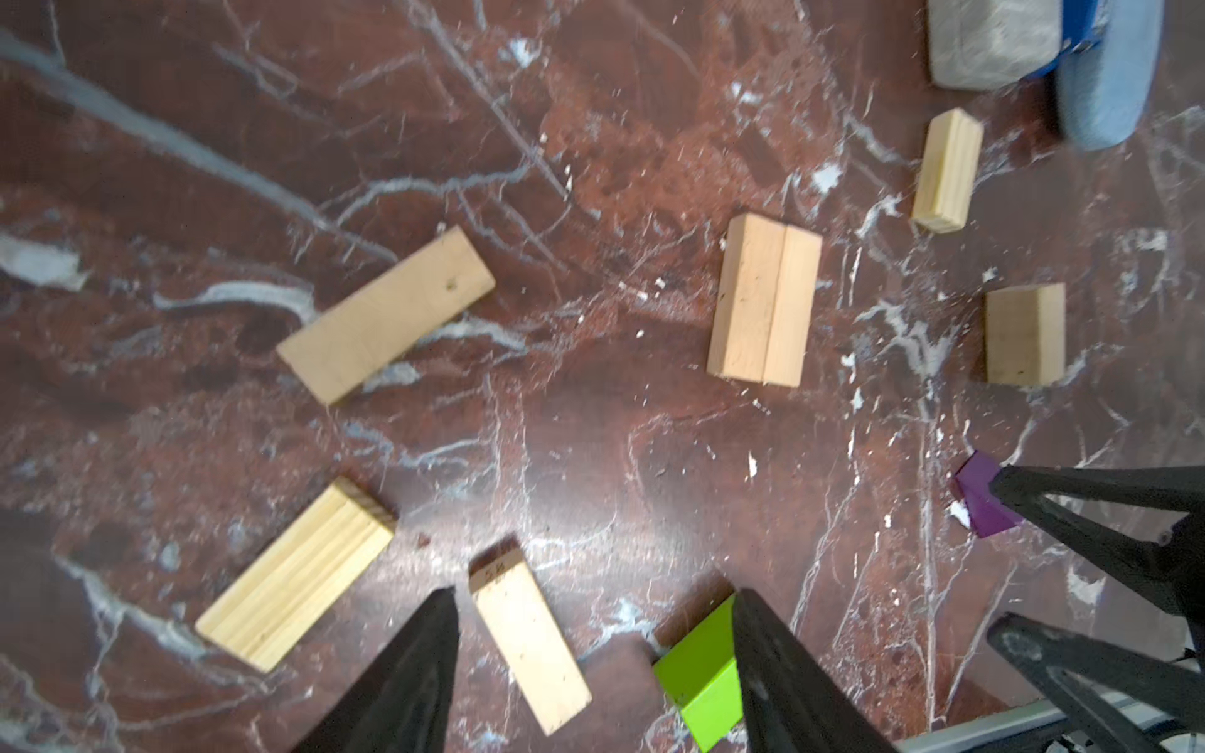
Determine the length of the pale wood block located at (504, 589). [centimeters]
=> Approximately 7.9cm.
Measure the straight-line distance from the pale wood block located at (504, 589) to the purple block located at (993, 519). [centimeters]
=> Somewhere around 33.5cm.
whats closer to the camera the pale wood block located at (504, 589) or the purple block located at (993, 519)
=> The pale wood block is nearer.
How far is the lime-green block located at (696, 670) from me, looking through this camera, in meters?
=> Maybe 0.209m.
